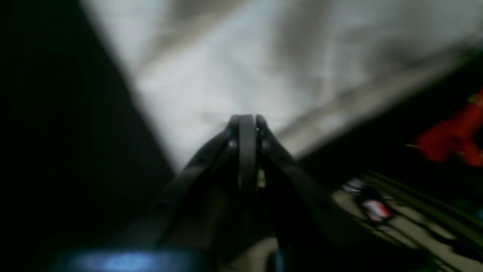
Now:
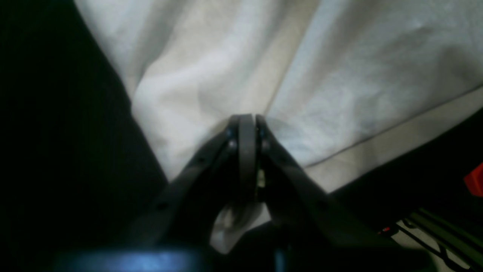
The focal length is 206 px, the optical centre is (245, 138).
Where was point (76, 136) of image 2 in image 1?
[107, 135]
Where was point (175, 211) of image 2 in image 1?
on the gripper
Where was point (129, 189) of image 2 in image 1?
[149, 176]
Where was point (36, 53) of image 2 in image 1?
[74, 71]
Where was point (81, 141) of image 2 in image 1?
[111, 139]
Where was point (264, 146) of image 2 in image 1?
on the gripper
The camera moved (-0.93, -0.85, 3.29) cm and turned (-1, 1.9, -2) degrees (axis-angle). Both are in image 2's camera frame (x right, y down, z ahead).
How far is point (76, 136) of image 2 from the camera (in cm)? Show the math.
In image 1: (107, 135)
Lens distortion: small
With the camera's turn undone = (107, 135) rotated by (1, -1.9, 2) degrees = (97, 126)
Shift in x = 97 - 76 = 21 px
Pixels from centre = 97 - 245 = -148 px
Depth = (focal length * move right - pixels from centre * move ahead) / shift = (206 * (-0.93) - (-148) * 3.29) / 21 = (-191.58 - (-486.92)) / 21 = 295.34 / 21 = 14.1 cm
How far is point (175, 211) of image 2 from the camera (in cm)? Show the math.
In image 1: it moves with the camera, so can't triangulate
Depth by eye: about 6.1 cm
